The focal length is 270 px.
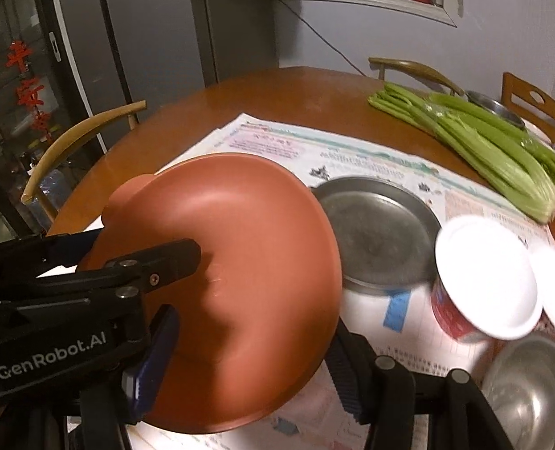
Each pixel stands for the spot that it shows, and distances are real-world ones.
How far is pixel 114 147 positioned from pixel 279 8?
1272 mm

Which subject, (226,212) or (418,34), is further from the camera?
(418,34)

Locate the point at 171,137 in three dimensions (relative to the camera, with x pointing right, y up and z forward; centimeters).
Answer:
(-16.8, 14.3, 40.1)

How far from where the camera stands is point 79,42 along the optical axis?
89.4 cm

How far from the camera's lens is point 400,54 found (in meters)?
1.069

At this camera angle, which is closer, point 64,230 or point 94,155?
point 64,230

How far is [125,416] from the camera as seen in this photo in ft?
0.176

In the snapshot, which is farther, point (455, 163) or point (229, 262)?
point (455, 163)

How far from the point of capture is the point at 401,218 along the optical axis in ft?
0.869

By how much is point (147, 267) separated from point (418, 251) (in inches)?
9.06

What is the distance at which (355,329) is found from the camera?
18.4cm

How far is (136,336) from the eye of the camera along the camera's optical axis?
6.9 cm

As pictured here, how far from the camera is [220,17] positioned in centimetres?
80.3

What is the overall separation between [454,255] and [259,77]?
0.632m

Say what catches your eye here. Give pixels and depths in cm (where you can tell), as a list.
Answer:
- steel bowl (532,408)
- round metal plate (376,230): 25.4 cm

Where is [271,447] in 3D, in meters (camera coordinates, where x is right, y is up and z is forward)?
(0.001, -0.137, 0.127)

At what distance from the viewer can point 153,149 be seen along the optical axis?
1.235ft

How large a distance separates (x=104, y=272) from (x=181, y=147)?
1.092 ft
